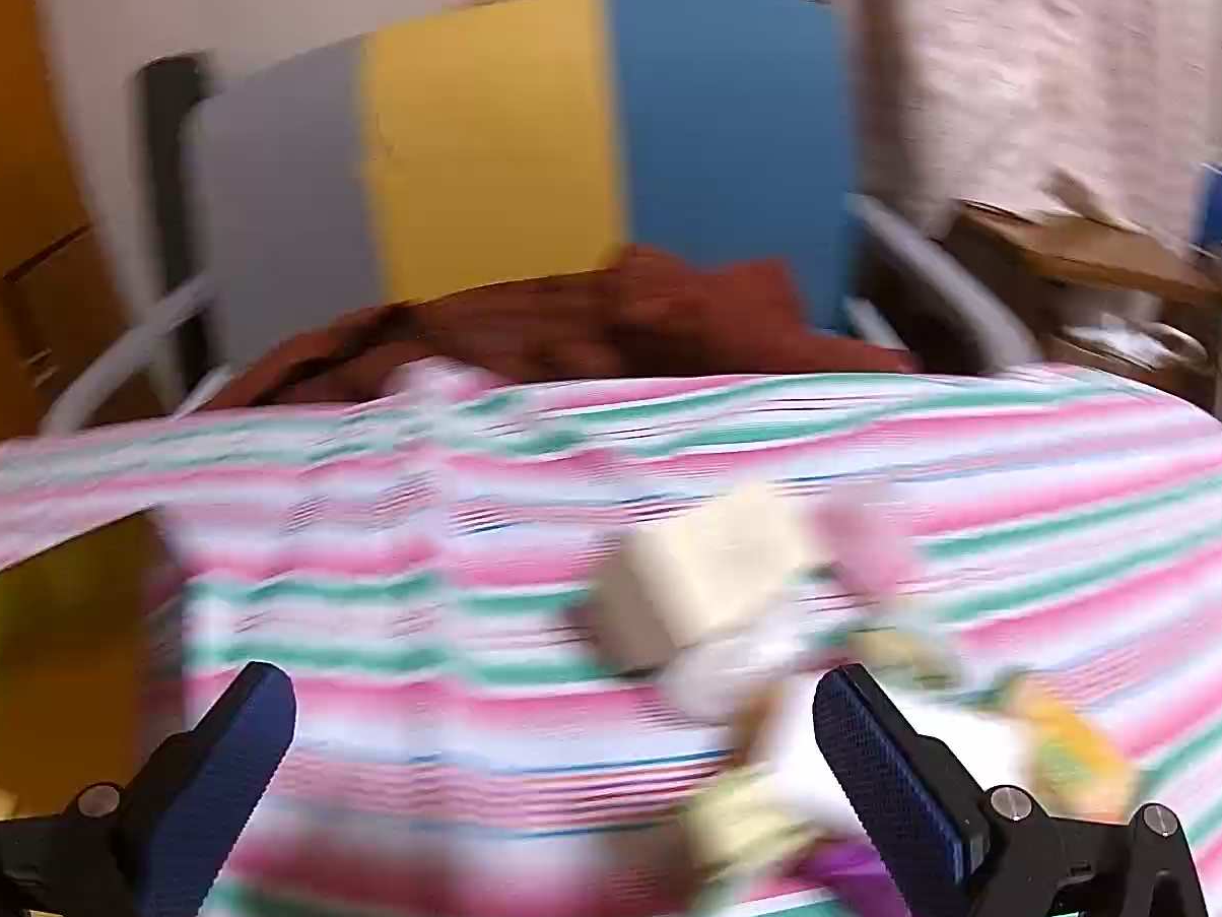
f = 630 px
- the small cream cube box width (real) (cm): 5
